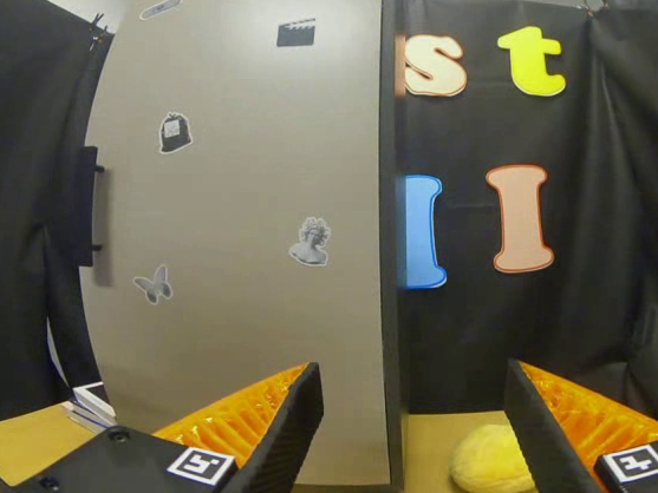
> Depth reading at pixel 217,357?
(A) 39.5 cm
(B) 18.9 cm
(A) 39.5 cm
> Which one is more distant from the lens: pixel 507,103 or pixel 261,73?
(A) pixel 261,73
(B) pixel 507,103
(B) pixel 507,103
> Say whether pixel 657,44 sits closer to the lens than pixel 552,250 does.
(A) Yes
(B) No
(A) Yes
